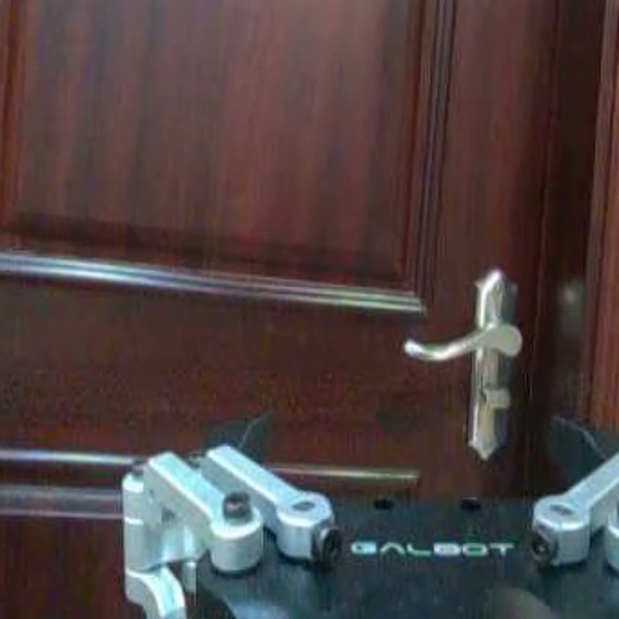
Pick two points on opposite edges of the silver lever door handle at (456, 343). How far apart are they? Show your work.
Actual size ≈ 11.2 cm
Edge pixels: (403, 348), (521, 339)
Size in pixels = sqrt((521 - 403)^2 + (348 - 339)^2) = 118 px
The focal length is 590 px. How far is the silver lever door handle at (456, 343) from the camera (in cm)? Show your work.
Distance = focal length * actual size / size in pixels = 590 * 11.2 / 118 = 56.0 cm
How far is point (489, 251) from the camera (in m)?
0.60
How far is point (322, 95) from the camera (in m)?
0.58
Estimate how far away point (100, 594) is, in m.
0.54
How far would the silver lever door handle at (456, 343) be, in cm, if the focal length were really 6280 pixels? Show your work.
Distance = focal length * actual size / size in pixels = 6280 * 11.2 / 118 = 596.1 cm
